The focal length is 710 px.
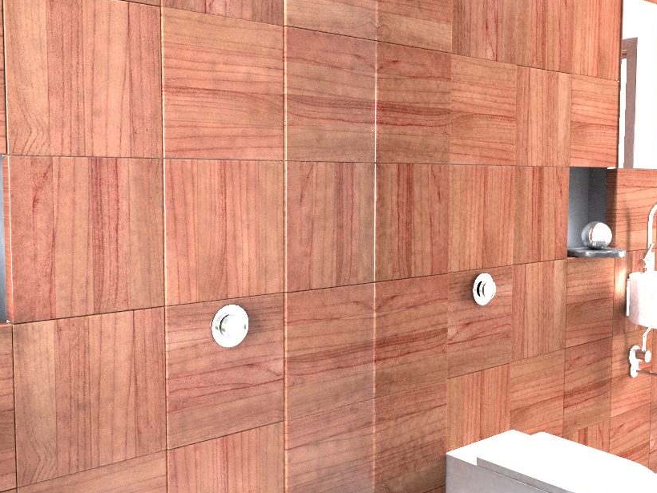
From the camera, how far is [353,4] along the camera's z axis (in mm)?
1792

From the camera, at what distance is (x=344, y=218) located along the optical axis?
5.98 ft

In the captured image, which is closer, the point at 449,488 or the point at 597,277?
the point at 597,277

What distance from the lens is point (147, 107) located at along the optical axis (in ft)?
4.81

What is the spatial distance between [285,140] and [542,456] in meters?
0.91

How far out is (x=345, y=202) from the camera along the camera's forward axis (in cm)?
182

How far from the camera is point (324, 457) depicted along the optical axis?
184 cm

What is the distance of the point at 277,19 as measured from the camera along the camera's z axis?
1654 millimetres

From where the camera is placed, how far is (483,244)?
163 centimetres

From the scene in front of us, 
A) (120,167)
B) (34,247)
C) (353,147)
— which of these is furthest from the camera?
(353,147)

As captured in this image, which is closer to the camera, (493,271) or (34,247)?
(34,247)

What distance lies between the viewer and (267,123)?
166 cm

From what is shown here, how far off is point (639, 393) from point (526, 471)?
336 mm

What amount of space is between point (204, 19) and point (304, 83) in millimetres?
293

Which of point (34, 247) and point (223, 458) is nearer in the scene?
point (34, 247)

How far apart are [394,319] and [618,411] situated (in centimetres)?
62

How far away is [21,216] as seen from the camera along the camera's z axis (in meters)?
1.32

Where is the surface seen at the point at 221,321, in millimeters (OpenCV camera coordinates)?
(-243, 170, 1608)

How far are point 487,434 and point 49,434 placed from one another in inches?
37.4

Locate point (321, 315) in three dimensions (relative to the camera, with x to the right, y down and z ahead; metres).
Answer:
(-0.02, 0.17, 1.80)

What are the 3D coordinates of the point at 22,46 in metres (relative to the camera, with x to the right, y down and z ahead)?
(-0.57, -0.37, 1.30)

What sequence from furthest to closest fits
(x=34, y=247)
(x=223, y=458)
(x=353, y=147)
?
1. (x=353, y=147)
2. (x=223, y=458)
3. (x=34, y=247)

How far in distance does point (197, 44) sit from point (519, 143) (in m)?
0.73
